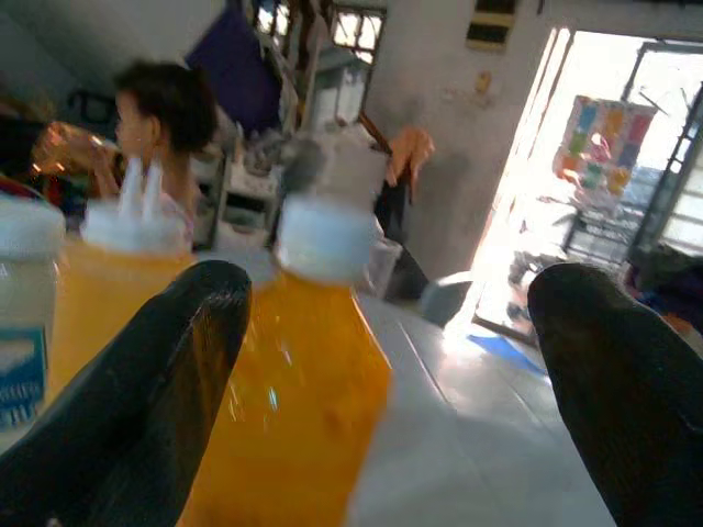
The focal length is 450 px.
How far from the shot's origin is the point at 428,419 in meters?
0.398

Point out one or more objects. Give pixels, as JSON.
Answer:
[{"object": "juice bottle", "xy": [302, 372]}]

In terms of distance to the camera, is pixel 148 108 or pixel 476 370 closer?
pixel 476 370

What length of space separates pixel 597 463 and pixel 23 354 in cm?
26.3

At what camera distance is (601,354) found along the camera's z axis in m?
0.075

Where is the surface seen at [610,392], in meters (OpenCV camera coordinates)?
(0.043, 0.022, 0.073)

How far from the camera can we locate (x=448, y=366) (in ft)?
1.733

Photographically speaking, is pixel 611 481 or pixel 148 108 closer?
pixel 611 481

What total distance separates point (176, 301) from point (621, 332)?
74 millimetres

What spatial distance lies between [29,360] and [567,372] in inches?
10.22

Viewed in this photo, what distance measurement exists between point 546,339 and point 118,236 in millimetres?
137

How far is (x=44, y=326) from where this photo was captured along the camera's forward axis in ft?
0.760

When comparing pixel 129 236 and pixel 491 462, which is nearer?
pixel 129 236

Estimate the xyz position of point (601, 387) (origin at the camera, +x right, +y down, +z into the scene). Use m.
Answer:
(0.043, 0.022, 0.075)

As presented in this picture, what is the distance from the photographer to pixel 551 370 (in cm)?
9.3

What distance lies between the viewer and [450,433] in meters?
0.385

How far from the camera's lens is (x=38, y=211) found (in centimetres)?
22.2

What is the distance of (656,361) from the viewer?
0.065 m
